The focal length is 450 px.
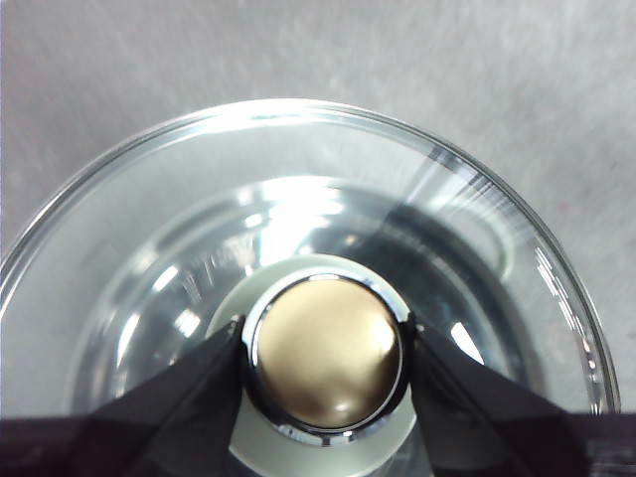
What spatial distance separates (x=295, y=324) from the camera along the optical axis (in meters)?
0.11

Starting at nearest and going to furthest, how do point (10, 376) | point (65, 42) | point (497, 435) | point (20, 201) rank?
point (497, 435) → point (10, 376) → point (20, 201) → point (65, 42)

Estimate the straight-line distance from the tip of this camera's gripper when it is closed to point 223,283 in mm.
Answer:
82

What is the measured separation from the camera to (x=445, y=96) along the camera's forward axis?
1.646 feet

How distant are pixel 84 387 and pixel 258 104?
5.71 inches

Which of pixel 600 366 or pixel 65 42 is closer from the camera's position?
pixel 600 366

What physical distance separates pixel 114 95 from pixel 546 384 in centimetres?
44.1

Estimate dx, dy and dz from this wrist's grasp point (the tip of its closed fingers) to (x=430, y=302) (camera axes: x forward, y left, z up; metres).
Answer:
(0.076, -0.049, -0.003)

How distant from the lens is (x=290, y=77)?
1.588ft

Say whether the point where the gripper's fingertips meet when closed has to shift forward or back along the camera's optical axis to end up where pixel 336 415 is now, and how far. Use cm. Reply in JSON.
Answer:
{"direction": "back", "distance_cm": 2.8}

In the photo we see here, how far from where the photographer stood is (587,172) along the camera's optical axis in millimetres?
486

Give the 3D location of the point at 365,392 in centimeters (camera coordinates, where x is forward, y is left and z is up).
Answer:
(10.6, -0.9, -3.6)

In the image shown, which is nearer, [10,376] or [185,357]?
[185,357]

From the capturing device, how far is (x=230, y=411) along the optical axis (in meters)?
0.11

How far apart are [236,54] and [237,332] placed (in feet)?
1.44

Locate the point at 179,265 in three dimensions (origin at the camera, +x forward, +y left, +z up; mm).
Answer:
(203, 65, -12)

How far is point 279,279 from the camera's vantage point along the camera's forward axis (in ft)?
0.41

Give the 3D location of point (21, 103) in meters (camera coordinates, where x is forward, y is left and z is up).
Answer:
(0.428, 0.287, 0.128)

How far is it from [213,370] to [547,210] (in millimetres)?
443

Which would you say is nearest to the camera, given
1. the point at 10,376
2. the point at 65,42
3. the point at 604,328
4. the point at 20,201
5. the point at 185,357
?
the point at 185,357

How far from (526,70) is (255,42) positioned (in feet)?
1.04

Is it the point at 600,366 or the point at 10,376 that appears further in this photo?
the point at 10,376

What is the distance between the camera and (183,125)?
7.68 inches

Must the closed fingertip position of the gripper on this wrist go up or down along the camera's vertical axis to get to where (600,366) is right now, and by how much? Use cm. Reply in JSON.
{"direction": "down", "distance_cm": 2.5}

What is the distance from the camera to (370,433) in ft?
0.35

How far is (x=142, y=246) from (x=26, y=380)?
208 millimetres

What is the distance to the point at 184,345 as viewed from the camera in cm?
19.9
